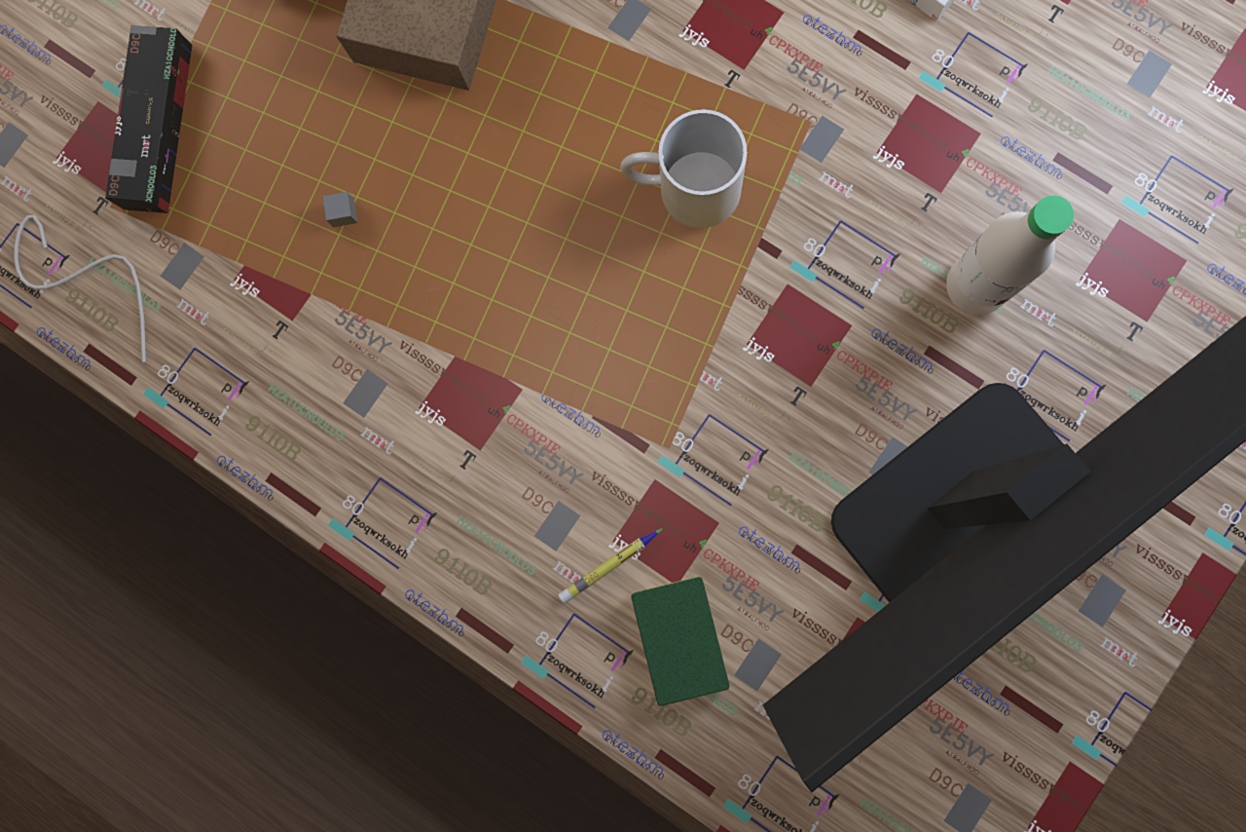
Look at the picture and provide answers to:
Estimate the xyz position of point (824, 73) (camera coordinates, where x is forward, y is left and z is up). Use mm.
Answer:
(1148, -200, 338)

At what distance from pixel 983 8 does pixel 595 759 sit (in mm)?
1301

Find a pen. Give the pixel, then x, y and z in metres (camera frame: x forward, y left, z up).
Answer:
[605, 567], at (1.091, 0.016, -0.142)

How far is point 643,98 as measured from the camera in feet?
3.788

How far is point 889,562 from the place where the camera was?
3.540 ft

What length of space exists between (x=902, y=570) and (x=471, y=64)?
642 mm

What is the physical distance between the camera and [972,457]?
108.6 cm

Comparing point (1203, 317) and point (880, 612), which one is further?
point (1203, 317)

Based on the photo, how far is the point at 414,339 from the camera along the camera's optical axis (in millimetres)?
1138

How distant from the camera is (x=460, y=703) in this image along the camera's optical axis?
1739 mm

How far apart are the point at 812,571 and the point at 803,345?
0.706 feet

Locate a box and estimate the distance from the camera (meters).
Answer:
(149, 119), 1.138 meters

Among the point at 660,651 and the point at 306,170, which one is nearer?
the point at 660,651

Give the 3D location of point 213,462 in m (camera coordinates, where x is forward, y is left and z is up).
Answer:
(1.134, 0.399, -0.045)

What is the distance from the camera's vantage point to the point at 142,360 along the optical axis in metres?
1.145

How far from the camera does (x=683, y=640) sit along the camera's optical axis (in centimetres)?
106.3

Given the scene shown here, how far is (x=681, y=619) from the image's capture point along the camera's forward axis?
1.065 meters

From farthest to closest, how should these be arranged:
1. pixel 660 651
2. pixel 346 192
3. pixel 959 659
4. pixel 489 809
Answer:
pixel 489 809, pixel 346 192, pixel 660 651, pixel 959 659

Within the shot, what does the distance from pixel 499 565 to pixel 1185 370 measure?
619 millimetres
